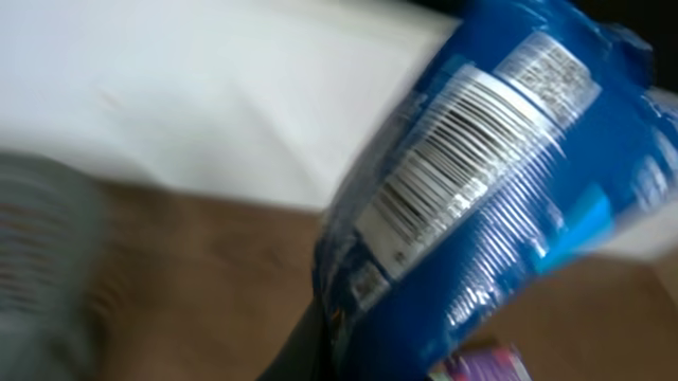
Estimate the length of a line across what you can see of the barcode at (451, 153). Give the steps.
Real size ≈ 4.9 cm
Edges: (361, 234), (518, 95)
Size in pixels = √((518 - 361)² + (234 - 95)²) = 210 px
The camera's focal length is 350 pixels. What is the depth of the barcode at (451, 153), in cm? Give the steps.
Depth = focal length × real size / size in pixels = 350 × 4.9 / 210 = 8.2 cm
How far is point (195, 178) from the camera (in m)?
0.573
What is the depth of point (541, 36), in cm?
7.9
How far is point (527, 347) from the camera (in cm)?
62.9
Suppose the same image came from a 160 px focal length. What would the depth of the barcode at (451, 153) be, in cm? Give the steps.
Depth = focal length × real size / size in pixels = 160 × 4.9 / 210 = 3.7 cm
